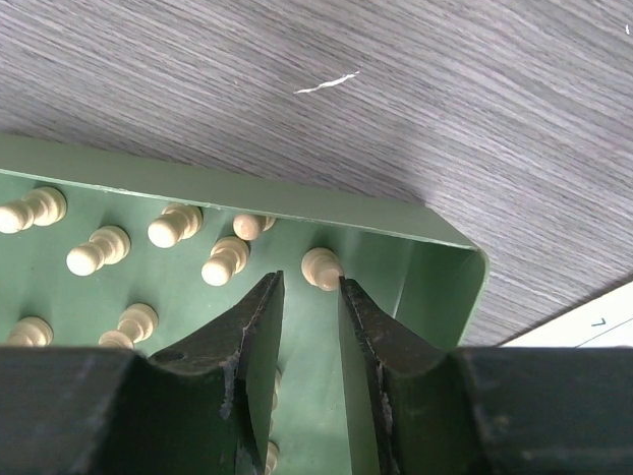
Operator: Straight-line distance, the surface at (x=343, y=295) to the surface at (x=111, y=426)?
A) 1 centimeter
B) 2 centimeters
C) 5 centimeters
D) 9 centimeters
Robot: D) 9 centimeters
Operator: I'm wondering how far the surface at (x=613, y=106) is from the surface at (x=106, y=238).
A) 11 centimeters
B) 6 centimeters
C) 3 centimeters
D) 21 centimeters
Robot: D) 21 centimeters
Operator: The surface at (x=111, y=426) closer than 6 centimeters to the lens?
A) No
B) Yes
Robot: B) Yes
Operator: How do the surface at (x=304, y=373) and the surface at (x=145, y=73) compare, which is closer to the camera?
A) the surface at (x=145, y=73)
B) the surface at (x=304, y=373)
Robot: A) the surface at (x=145, y=73)
